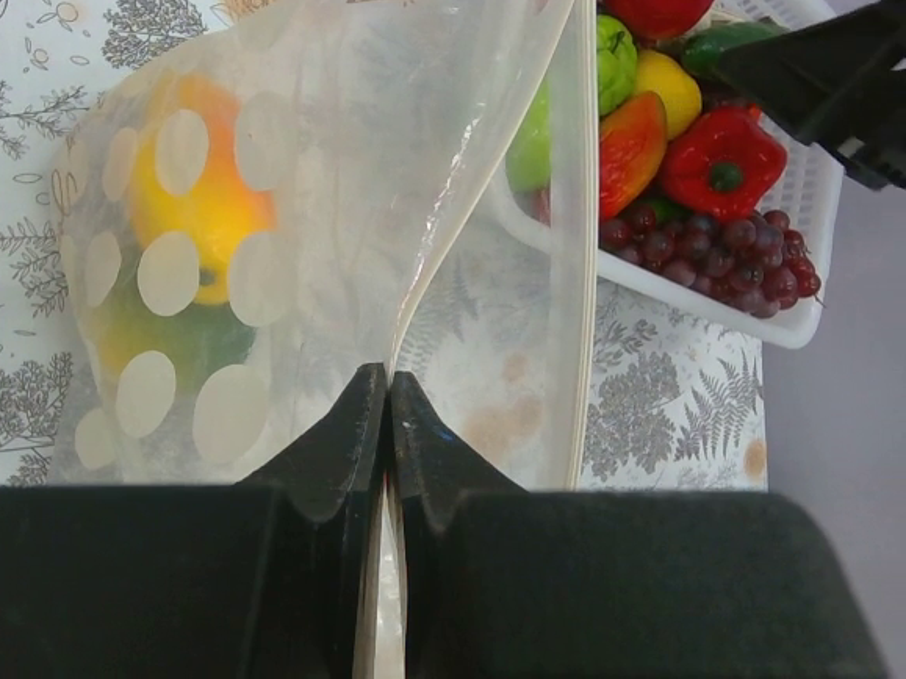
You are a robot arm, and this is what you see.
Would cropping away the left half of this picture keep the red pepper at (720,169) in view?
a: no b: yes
b
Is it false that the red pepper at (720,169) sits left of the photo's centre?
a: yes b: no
a
